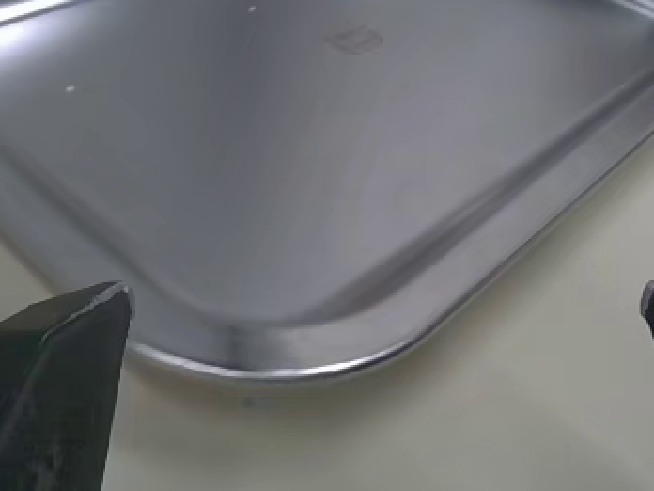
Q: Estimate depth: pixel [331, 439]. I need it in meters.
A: Roughly 0.142 m from the viewpoint.
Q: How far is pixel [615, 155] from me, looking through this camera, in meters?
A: Roughly 0.186 m from the viewpoint.
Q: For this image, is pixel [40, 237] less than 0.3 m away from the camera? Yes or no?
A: yes
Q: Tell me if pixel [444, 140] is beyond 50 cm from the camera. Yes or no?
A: no
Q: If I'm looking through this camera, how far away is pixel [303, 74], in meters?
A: Maybe 0.240 m.
